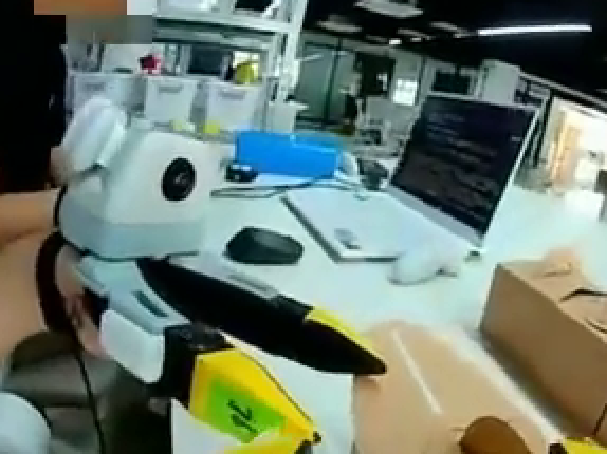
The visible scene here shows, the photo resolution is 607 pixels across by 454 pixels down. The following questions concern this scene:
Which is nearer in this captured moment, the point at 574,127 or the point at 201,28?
the point at 201,28

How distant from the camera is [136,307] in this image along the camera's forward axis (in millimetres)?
177

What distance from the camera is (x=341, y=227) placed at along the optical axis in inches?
27.96

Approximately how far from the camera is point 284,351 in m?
0.228

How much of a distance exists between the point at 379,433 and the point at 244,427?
64 mm

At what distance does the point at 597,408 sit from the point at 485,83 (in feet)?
18.376

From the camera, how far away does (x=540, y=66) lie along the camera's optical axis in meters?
4.854

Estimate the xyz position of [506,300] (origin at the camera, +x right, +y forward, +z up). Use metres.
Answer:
(0.202, 0.411, -0.076)

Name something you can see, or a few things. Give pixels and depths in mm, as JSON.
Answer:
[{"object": "open laptop", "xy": [413, 182], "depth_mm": 885}, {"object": "black mouse", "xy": [265, 246], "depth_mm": 564}]

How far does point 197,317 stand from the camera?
0.792ft

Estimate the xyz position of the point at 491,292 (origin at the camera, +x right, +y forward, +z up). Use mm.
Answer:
(197, 437, -70)

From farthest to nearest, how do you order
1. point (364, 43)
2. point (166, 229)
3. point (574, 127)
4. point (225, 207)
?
point (364, 43) > point (574, 127) > point (225, 207) > point (166, 229)

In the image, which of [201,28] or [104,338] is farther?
[201,28]

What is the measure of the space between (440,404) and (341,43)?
6.140 metres

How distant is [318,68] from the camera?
5.835m

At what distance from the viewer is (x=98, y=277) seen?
0.188 metres

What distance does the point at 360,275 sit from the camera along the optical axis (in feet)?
1.853

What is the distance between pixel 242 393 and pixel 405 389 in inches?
3.74
